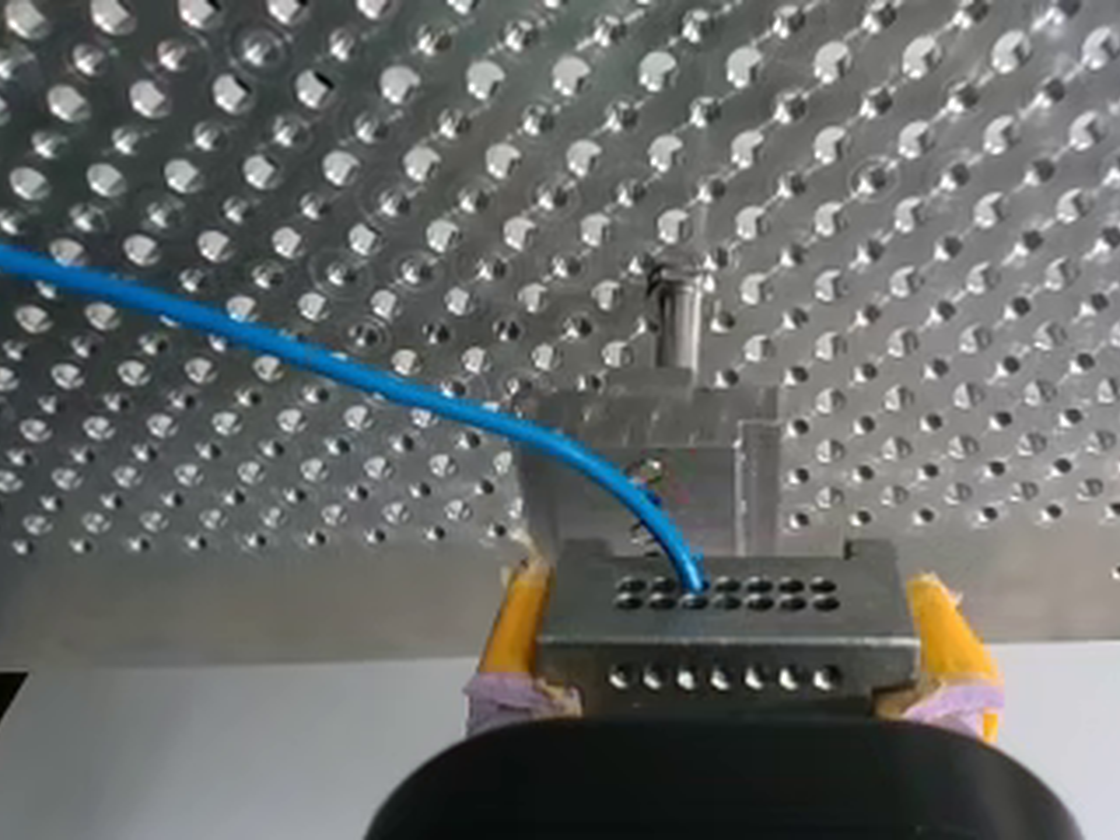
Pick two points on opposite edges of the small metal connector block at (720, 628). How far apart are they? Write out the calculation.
Real span ≈ 4.4 cm
Edges: (544, 628), (911, 628)
Apparent span = 911 − 544 = 367 px
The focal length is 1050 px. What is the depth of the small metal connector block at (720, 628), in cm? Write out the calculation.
Depth = focal length × real span ÷ apparent span = 1050 × 4.4 ÷ 367 = 12.6 cm
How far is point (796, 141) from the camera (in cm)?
25.4
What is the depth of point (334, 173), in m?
0.263
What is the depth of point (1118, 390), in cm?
30.3
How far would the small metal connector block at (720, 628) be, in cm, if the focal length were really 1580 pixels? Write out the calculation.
Depth = focal length × real span ÷ apparent span = 1580 × 4.4 ÷ 367 = 18.9 cm
